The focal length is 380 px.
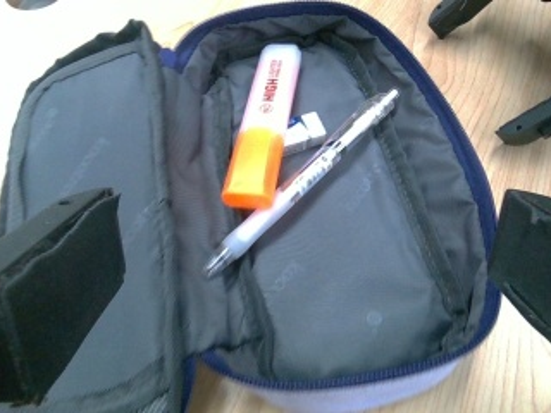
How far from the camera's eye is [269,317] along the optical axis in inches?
6.91

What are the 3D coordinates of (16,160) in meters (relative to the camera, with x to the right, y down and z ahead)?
(-0.141, -0.025, 0.204)

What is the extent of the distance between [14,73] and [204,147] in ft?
0.52

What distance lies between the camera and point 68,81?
21.7cm

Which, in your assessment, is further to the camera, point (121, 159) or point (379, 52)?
point (379, 52)

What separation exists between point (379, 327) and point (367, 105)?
0.12m

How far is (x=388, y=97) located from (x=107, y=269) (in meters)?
0.18

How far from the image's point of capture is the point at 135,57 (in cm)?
20.7

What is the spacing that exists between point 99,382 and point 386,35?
0.736ft

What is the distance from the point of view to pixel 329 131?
22.0 cm

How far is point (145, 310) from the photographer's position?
6.09 inches

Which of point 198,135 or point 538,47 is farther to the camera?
point 538,47

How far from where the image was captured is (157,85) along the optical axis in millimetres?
193

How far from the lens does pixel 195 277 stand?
17.0cm

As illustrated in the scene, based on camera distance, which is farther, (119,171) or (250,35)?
(250,35)

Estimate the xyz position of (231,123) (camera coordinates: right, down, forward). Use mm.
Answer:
(-27, -51, 228)

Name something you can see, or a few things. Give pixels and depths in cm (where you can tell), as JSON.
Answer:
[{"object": "clear pen", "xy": [305, 181]}, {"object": "small white eraser", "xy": [307, 131], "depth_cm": 21.2}, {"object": "case", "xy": [348, 293], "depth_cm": 17.8}, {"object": "orange highlighter", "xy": [262, 129], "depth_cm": 19.3}]

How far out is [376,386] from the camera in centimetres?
13.9
